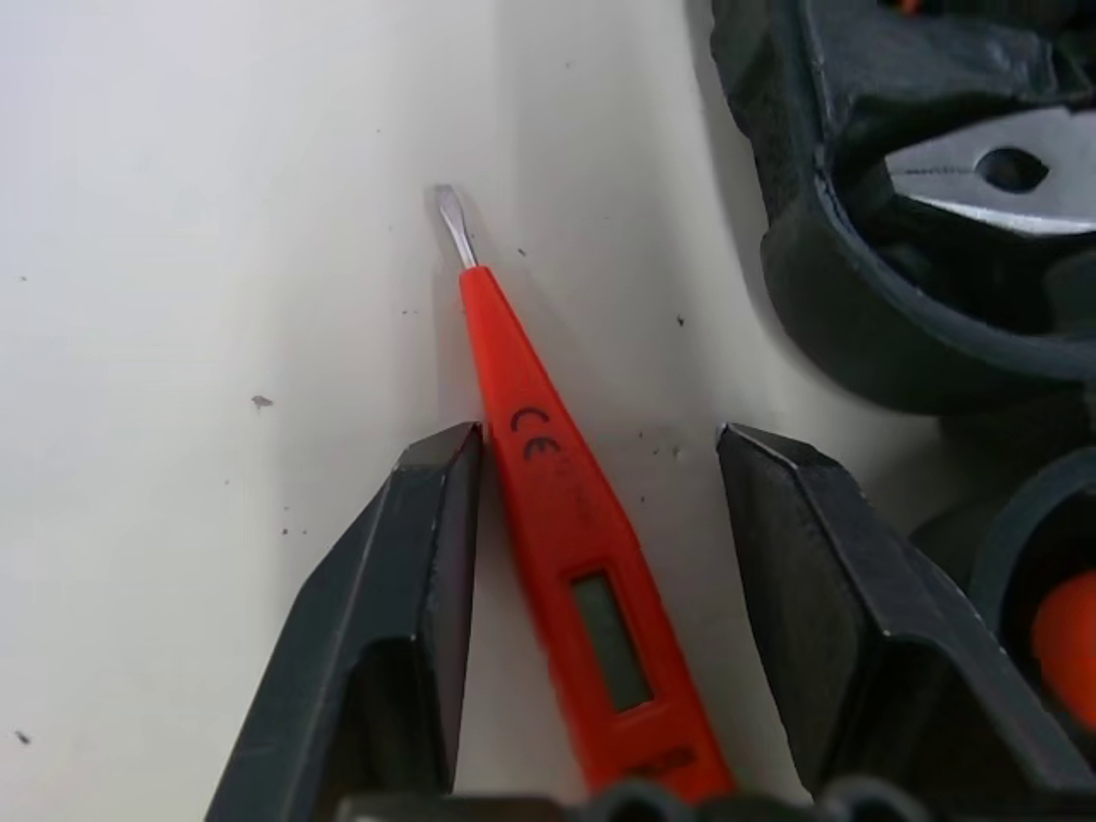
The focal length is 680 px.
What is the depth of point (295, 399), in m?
0.102
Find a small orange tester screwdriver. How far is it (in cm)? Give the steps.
Location: (576, 547)
Endpoints: (507, 521), (609, 481)
Size in pixels = sqrt((609 - 507)**2 + (521 - 481)**2) = 110 px
Actual size ~ 1.5 cm
Depth = focal length * actual size / size in pixels = 680 * 1.5 / 110 = 9.3 cm
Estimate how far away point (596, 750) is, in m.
0.083
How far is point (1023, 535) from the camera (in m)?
0.070
